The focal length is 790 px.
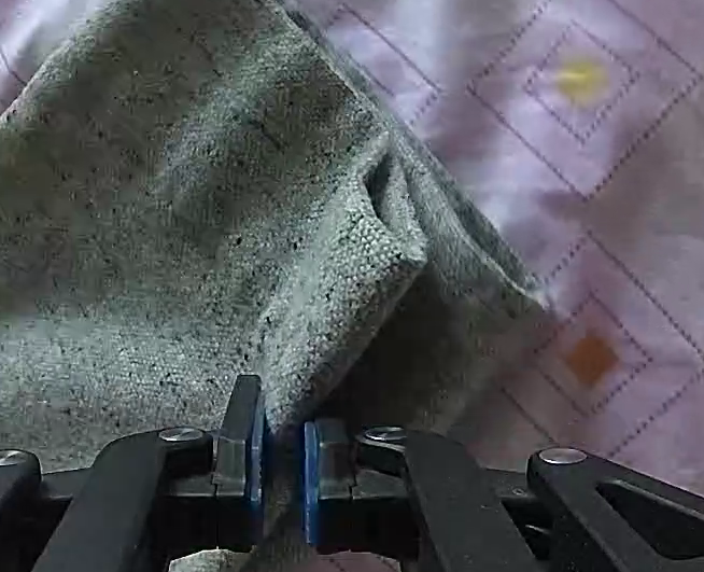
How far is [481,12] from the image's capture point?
175 millimetres

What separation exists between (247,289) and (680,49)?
105 mm

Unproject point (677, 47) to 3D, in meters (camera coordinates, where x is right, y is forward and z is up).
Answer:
(0.070, 0.156, 0.049)

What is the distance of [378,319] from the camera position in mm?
139

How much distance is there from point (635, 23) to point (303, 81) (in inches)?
2.89

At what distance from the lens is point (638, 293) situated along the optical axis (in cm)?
16.1

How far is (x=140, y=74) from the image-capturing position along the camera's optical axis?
169 mm

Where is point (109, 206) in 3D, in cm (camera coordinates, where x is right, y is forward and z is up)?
(-5.5, 17.5, 1.8)

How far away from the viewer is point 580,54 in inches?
6.46

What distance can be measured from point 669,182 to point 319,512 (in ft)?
0.34

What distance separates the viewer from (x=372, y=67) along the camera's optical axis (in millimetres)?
188

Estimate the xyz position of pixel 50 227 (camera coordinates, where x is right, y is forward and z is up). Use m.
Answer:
(-0.071, 0.179, 0.013)

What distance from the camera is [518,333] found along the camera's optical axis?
0.16 meters

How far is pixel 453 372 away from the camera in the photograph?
0.488 ft

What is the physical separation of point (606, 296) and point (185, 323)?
0.09 metres

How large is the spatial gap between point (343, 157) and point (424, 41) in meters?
0.04

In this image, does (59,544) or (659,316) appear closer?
(59,544)

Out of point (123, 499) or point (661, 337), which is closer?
point (123, 499)

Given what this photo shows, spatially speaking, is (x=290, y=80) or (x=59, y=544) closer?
(x=59, y=544)

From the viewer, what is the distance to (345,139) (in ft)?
0.52

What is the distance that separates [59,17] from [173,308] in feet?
0.37
